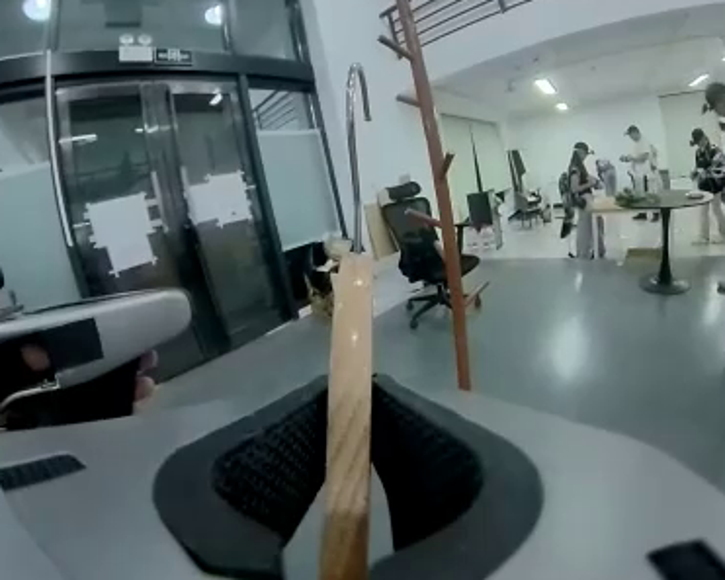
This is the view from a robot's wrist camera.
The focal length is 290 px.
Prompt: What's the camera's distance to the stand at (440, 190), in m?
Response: Approximately 0.630 m

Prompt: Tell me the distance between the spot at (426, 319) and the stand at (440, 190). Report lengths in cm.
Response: Approximately 215.3 cm

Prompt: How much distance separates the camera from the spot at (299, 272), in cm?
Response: Approximately 324.6 cm

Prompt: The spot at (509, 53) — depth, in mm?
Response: Approximately 2494 mm

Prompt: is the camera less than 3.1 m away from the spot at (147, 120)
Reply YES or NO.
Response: YES

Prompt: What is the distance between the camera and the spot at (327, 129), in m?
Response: Approximately 3.155 m

